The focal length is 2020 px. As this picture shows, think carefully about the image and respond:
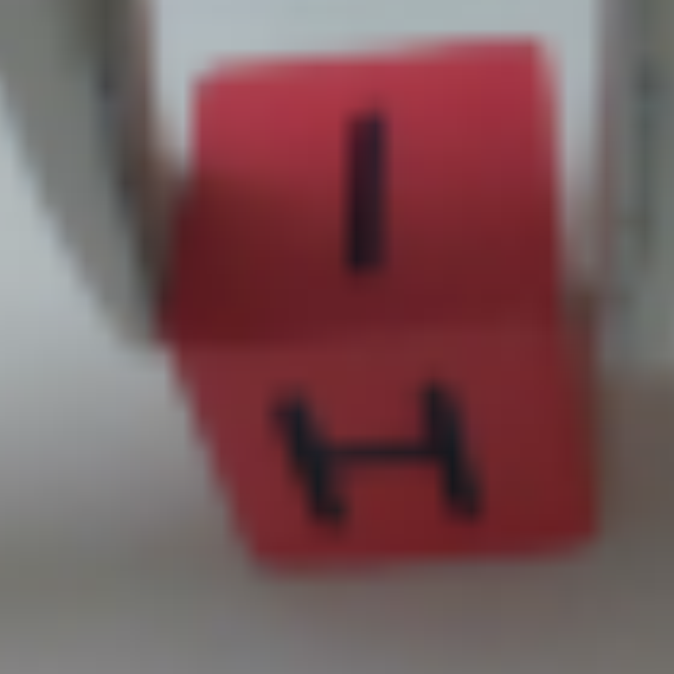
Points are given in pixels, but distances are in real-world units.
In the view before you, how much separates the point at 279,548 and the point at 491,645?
0.023 metres

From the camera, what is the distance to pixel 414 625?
0.193 meters

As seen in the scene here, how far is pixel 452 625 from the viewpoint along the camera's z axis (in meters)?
0.192

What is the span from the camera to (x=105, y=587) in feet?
0.666

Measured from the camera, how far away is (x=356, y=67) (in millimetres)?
189

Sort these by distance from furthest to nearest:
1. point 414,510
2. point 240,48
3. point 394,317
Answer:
point 240,48 > point 414,510 > point 394,317

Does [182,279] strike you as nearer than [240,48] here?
Yes

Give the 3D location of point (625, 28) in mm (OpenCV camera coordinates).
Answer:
(26, -28, 181)

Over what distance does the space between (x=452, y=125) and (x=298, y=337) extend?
2.6 centimetres

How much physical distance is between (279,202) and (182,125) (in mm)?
64

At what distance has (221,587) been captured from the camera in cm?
20.0

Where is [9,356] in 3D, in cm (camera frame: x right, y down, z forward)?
(-3.6, 0.2, 22.4)

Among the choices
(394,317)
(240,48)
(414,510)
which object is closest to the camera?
(394,317)

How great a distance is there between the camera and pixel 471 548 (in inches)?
7.68

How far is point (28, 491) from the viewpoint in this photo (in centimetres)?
21.2

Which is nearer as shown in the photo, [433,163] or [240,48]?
[433,163]

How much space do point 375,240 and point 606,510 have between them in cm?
3.8

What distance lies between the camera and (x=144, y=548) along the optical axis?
205 mm

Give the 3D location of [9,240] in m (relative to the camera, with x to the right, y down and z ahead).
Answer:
(-0.038, -0.011, 0.235)

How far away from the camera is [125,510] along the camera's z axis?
0.208 metres

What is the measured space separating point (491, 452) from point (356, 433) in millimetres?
13

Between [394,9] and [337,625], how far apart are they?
8.7cm
